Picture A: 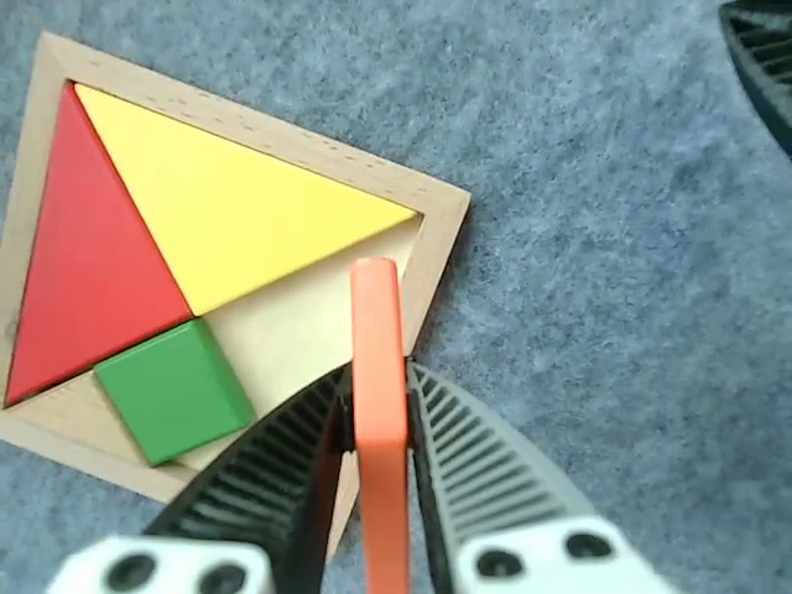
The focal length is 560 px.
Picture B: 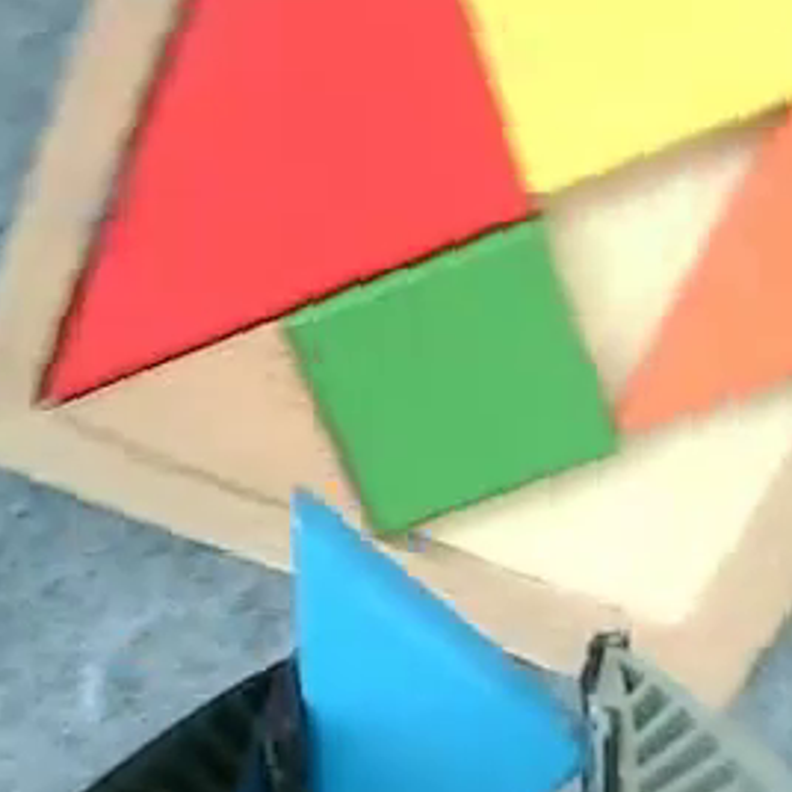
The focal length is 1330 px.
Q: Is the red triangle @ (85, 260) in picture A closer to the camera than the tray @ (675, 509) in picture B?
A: yes
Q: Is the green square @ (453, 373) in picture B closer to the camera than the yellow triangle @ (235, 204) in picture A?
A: no
